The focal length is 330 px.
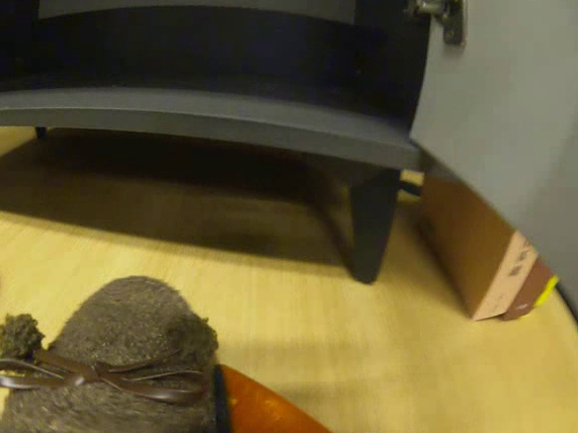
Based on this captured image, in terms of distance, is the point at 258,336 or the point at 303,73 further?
the point at 303,73

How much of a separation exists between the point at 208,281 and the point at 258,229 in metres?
0.089

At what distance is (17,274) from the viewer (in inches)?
6.73

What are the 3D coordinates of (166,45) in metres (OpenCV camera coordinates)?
(-0.154, -0.280, 0.375)

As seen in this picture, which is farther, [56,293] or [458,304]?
[458,304]

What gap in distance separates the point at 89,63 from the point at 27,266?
378 mm

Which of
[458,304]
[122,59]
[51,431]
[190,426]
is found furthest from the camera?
[122,59]

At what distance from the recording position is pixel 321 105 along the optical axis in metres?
0.264

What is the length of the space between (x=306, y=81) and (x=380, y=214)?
0.847 feet

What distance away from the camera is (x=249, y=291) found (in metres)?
0.228

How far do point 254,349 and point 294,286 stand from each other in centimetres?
7.2

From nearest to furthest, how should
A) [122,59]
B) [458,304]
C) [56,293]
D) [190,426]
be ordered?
[190,426] → [56,293] → [458,304] → [122,59]

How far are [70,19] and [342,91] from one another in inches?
16.55

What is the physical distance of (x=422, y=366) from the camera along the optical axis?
19.8 centimetres

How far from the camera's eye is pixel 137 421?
79 mm

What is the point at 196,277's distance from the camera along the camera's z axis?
22.6cm

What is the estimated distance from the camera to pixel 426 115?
0.184 m

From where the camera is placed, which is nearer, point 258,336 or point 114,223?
point 258,336

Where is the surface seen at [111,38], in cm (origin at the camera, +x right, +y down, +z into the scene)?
(-23.6, -30.4, 35.5)

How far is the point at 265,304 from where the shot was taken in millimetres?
221

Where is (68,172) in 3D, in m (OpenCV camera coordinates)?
(-0.256, -0.062, 0.314)

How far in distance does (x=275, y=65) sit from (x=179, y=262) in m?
0.337

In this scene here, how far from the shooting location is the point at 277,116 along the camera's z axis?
0.200 meters
